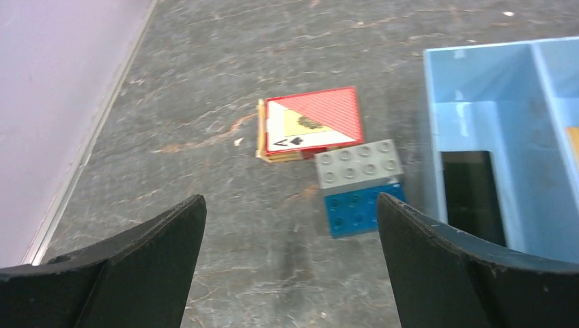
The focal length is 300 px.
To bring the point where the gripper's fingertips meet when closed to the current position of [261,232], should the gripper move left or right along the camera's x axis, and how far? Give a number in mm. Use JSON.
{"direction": "left", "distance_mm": 27}

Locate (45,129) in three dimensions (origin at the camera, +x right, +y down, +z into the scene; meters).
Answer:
(-0.305, -0.043, 0.357)

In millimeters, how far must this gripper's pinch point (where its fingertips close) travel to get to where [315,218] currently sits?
117

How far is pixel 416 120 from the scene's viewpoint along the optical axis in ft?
0.93

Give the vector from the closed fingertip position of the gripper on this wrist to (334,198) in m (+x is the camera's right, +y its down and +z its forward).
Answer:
(0.035, 0.009, 0.091)

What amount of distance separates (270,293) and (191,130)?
0.639ft

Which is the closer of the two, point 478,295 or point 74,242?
point 478,295

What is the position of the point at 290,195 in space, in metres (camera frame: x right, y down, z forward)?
(-0.004, 0.029, 0.275)

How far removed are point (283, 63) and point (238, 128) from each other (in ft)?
0.32

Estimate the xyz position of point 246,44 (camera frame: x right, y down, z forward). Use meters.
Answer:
(-0.061, -0.153, 0.374)

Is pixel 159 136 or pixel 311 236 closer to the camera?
pixel 311 236

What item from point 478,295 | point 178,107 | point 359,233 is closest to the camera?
point 478,295

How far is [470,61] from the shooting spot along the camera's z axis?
231 mm

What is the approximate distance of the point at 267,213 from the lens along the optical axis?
0.27 metres

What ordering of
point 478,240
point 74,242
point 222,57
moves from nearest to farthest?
1. point 478,240
2. point 74,242
3. point 222,57

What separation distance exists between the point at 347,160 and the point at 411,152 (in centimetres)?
7.4

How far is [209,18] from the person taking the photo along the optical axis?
412mm

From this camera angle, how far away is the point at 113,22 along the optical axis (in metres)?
0.44

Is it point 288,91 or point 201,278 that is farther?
point 288,91

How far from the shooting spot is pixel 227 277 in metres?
0.25

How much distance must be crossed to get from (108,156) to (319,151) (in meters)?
0.25

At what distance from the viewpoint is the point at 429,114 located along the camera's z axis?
0.703ft

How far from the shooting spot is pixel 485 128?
0.26 m

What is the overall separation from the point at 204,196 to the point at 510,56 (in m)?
0.29

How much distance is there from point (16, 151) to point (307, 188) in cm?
33.3

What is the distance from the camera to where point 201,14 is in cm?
42.0

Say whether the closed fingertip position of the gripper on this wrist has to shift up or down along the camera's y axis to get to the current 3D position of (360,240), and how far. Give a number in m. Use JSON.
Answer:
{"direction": "down", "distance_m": 0.044}
